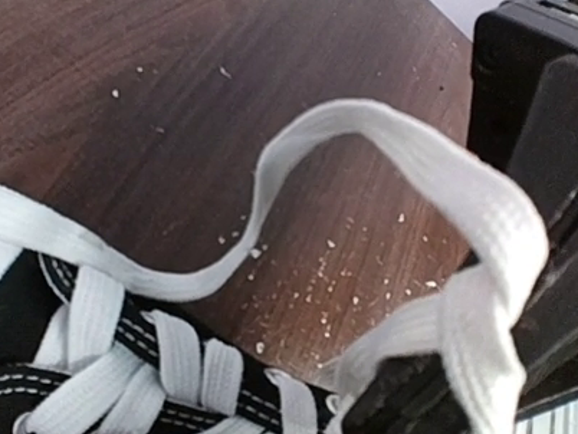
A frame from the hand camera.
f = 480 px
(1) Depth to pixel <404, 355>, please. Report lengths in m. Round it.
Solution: 0.07 meters
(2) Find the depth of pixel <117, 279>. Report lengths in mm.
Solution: 110 millimeters
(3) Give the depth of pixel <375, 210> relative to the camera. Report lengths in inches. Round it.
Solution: 10 inches
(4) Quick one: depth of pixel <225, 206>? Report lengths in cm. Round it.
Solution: 20 centimeters
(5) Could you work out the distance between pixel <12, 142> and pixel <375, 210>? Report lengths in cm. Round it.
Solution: 18 centimeters
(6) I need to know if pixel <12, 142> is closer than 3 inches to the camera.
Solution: no
